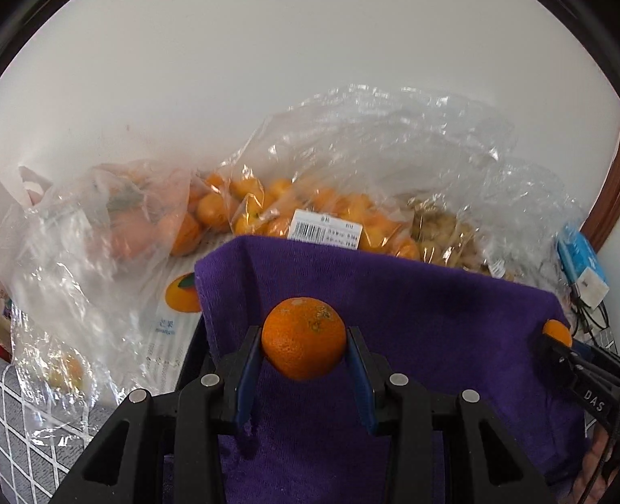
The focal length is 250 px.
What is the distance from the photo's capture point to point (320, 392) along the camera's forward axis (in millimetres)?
132

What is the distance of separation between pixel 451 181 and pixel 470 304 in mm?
126

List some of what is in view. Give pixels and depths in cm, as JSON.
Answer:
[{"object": "purple towel", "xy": [428, 312], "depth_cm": 17.4}, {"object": "mottled orange", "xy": [303, 343], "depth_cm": 9.5}]

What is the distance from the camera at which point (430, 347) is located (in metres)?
0.16

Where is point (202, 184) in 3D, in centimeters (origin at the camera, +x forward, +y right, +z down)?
(21.5, -10.2, -6.6)

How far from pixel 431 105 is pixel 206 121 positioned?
0.730 feet

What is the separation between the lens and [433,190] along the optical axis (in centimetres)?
22.6

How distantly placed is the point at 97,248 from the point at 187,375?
114 mm

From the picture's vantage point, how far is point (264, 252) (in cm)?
17.0

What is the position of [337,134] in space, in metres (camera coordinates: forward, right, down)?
(0.197, 0.024, -0.102)

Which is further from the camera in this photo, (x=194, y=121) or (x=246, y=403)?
(x=194, y=121)

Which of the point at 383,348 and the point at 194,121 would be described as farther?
the point at 194,121

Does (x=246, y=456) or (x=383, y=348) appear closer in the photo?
(x=246, y=456)

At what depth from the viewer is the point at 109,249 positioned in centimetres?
13.3

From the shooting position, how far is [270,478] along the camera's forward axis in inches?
3.59

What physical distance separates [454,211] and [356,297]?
0.14 m

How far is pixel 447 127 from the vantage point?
0.487 ft

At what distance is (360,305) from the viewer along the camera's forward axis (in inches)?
6.85
